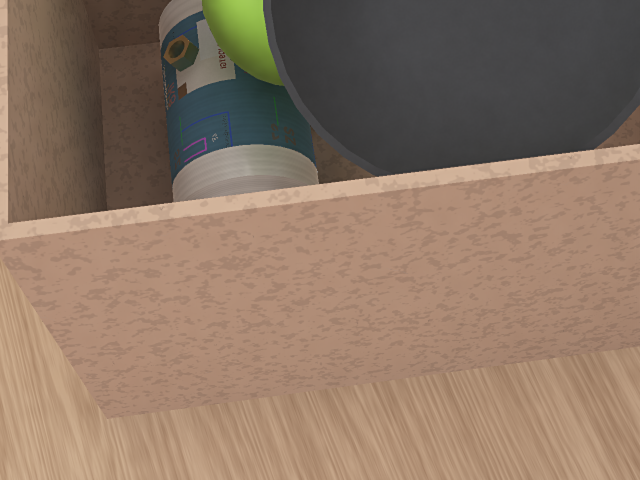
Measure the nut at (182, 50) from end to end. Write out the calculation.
Real size: about 1.3 cm
Edges: (170, 63), (191, 42)
Size in the image = sqrt((191 - 170)^2 + (63 - 42)^2) = 30 px
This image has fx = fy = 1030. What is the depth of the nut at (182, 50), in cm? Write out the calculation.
Distance = focal length * real size / size in the image = 1030 * 1.3 / 30 = 44.6 cm
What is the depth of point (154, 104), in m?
0.513
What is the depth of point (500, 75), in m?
0.374
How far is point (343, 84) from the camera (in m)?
0.381
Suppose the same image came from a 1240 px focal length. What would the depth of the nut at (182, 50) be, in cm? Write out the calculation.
Distance = focal length * real size / size in the image = 1240 * 1.3 / 30 = 53.7 cm
